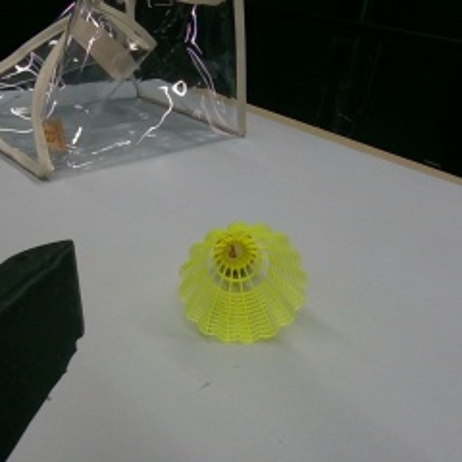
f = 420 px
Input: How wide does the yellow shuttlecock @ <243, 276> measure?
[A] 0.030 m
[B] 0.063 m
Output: [B]
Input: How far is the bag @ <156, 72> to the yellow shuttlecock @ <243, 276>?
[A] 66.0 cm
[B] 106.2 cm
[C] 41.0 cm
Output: [C]
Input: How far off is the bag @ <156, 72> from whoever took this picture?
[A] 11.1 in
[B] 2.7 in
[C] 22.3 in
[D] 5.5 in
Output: [C]
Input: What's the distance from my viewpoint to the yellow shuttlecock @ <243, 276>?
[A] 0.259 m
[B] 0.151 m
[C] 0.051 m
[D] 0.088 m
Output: [A]
